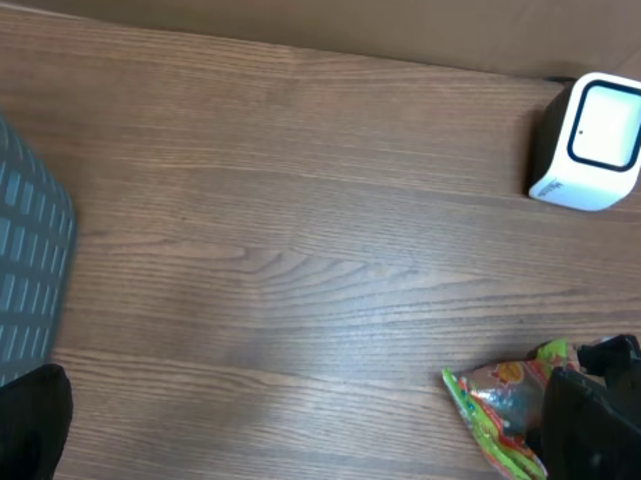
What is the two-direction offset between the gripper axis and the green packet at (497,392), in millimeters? Right by 187mm, down by 253mm.
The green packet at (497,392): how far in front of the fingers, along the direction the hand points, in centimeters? 24.6cm.
